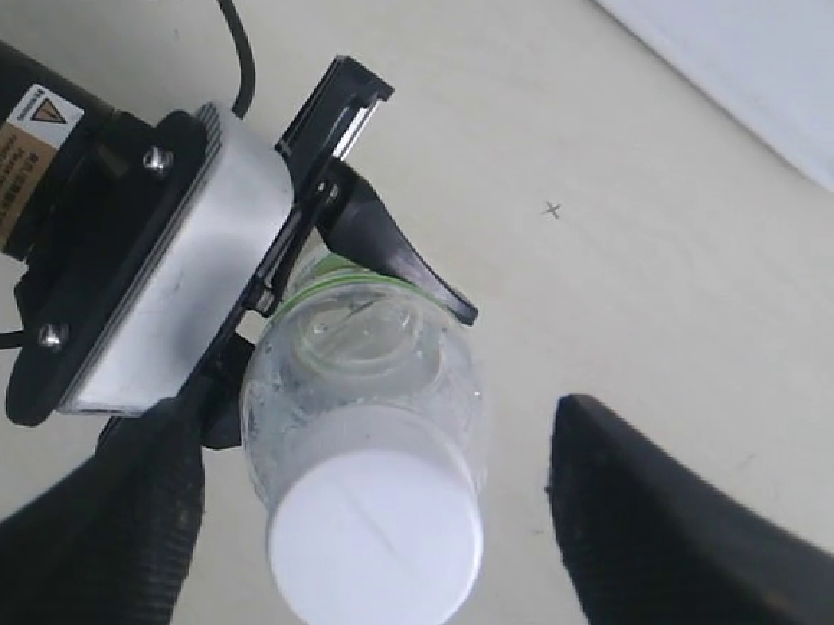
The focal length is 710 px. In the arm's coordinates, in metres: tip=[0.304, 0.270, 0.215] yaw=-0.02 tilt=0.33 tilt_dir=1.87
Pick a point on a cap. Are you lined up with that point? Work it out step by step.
Cap: pixel (373, 530)
Spot straight below the gripper: (385, 425)
Error right in the image ≈ -0.002 m
Error up in the image ≈ -0.017 m
Image right, in the arm's axes = (cos(yaw), sin(yaw)) = (cos(-0.02), sin(-0.02)) = (1.000, -0.020)
Image up, in the arm's axes = (-sin(yaw), cos(yaw)) = (0.020, 1.000)
Move = error right * image right + error up * image up = -0.002 * (1.000, -0.020) + (-0.017) * (0.020, 1.000) = (-0.002, -0.017) m
Target = tip + move = (0.304, 0.270) + (-0.002, -0.017) = (0.302, 0.253) m
Distance to move = sqrt((-0.002)^2 + (-0.017)^2) = 0.017 m
Lined up (within 0.02 m)? 0.017 < 0.02, so yes
